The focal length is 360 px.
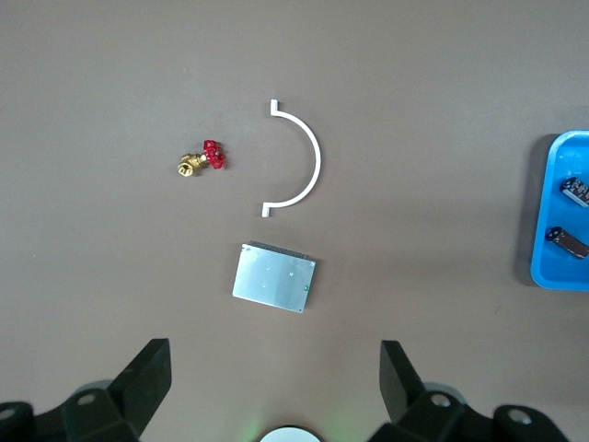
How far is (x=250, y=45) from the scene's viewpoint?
0.60m

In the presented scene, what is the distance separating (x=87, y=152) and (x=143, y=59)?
19.6 cm

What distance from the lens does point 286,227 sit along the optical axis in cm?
64.7

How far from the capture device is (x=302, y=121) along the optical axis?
0.61 m

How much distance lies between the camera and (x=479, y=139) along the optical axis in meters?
0.60

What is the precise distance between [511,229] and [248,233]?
465 mm

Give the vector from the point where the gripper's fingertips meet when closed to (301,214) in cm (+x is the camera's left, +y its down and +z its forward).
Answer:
(-1.7, -8.2, 47.6)

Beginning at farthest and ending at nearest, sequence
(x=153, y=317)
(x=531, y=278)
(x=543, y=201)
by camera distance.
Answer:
(x=153, y=317)
(x=531, y=278)
(x=543, y=201)

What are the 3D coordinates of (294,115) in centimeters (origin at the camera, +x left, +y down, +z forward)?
(0.4, -18.8, 61.2)

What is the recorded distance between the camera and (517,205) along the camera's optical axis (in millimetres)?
613

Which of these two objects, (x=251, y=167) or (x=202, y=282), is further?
(x=202, y=282)

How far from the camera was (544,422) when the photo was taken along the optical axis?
0.308 feet

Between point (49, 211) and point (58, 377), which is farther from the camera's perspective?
point (58, 377)

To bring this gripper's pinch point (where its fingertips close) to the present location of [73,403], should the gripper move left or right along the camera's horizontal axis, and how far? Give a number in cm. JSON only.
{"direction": "left", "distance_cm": 5.5}

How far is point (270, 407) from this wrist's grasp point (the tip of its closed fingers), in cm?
62.8

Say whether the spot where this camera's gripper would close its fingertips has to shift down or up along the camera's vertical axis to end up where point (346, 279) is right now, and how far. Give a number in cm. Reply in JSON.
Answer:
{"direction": "down", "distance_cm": 3.8}

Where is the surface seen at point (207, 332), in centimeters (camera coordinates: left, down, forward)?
(17.5, 21.0, 69.3)

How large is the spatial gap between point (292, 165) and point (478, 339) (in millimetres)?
470

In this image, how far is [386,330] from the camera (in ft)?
2.19

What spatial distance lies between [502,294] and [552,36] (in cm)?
43.4

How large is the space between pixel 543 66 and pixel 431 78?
6.99 inches

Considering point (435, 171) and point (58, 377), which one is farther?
point (58, 377)

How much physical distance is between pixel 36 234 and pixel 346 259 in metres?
0.59

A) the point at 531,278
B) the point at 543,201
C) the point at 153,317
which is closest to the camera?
the point at 543,201

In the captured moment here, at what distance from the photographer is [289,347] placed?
686 mm

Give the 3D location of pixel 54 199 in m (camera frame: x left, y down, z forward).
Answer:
(0.457, -0.048, 0.666)

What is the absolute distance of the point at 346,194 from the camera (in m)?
0.63
